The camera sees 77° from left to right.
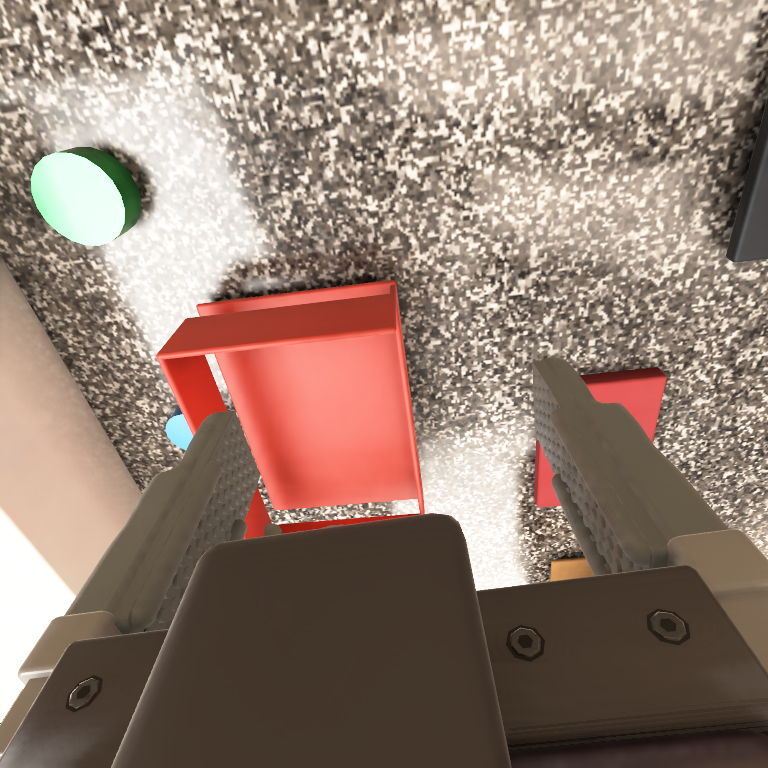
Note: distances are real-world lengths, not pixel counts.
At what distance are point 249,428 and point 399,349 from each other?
10.8cm

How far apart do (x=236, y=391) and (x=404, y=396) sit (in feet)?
0.309

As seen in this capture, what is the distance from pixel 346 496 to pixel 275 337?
0.487 ft

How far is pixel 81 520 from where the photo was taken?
0.873 ft

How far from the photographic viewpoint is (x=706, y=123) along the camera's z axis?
0.197 m

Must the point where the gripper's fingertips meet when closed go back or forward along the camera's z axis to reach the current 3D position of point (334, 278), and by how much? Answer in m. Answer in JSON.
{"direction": "forward", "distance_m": 0.079}

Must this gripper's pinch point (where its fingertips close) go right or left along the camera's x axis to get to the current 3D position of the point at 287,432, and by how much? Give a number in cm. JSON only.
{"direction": "left", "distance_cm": 5.8}

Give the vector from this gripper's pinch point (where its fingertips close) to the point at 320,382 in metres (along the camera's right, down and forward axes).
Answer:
(-0.036, -0.013, 0.102)

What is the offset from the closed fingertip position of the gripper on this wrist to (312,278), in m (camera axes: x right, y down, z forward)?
(-0.036, -0.065, 0.079)

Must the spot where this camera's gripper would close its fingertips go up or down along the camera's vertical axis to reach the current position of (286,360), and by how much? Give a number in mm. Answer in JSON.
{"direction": "up", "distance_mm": 25}

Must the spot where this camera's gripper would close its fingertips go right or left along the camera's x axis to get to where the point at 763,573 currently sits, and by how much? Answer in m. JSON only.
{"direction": "right", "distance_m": 0.056}

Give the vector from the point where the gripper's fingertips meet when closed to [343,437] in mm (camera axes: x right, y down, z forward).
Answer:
(-25, 19, 124)

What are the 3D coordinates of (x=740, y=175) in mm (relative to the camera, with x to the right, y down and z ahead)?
(154, -90, 207)

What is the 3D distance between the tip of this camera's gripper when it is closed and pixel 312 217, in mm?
114

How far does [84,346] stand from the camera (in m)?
0.261

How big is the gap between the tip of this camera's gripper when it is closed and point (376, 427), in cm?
12.0

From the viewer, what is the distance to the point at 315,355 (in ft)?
0.822

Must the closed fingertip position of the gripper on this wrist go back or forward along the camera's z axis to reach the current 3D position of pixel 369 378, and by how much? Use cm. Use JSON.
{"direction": "forward", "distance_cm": 10.0}

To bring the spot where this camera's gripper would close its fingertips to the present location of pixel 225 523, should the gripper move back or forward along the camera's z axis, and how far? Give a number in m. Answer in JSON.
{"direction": "back", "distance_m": 0.024}

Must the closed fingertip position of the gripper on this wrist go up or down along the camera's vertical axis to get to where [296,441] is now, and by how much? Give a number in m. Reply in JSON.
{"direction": "down", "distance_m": 0.022}
